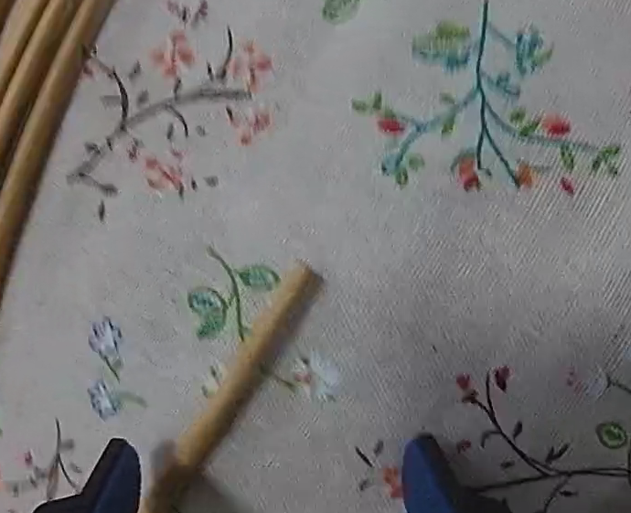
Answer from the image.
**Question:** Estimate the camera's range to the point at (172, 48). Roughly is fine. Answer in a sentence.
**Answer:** That's 13 centimetres.

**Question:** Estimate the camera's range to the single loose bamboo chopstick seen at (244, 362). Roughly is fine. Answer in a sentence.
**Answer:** That's 12 centimetres.

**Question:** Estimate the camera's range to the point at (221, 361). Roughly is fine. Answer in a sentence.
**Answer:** That's 13 centimetres.

